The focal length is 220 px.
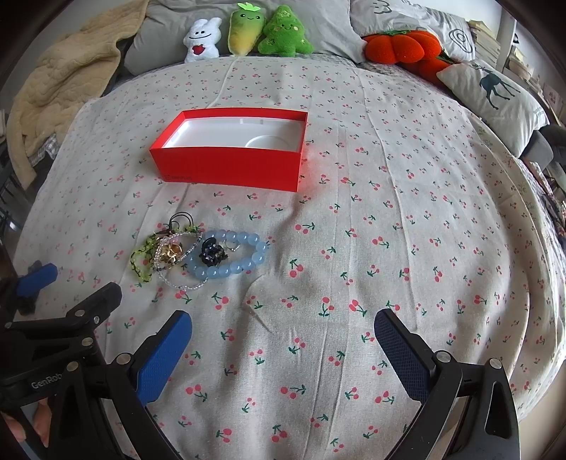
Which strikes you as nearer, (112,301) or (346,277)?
(112,301)

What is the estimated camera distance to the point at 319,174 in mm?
249

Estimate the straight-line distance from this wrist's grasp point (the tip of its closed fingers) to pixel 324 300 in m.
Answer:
0.058

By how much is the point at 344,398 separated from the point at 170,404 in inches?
5.48

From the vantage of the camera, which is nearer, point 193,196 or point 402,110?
point 193,196

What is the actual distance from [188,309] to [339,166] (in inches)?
9.30

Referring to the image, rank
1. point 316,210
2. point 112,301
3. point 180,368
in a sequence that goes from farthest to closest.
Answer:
point 316,210, point 180,368, point 112,301

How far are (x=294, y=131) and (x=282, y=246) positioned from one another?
14.2cm

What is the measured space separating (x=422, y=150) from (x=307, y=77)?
27.4cm

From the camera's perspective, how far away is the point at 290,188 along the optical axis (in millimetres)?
235

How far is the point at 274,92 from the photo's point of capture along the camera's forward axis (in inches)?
13.11

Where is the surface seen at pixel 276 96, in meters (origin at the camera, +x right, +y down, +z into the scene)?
(-0.014, -0.281, 0.329)

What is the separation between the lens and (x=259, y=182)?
9.16 inches

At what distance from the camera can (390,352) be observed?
0.277ft

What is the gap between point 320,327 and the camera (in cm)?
16.2

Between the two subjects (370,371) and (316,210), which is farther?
(316,210)

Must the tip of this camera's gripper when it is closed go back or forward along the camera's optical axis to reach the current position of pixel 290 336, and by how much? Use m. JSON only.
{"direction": "forward", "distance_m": 0.029}

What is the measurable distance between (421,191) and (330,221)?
0.149m

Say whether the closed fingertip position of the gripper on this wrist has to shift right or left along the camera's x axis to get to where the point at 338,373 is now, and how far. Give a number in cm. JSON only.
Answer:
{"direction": "right", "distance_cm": 4.0}

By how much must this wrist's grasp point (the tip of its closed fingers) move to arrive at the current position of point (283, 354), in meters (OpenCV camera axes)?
(-0.002, 0.044, 0.024)

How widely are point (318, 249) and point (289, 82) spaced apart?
1.177ft

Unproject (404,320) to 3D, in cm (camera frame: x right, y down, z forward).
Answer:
(10.8, 6.4, 16.7)

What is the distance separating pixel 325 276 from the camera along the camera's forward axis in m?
0.191

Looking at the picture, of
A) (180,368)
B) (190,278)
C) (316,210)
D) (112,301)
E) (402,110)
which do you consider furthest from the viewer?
(402,110)

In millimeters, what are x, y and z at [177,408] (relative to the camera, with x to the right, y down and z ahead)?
(-85, 127, 124)

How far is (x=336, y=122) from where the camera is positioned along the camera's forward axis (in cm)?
29.8

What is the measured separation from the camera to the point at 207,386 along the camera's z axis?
0.136 m
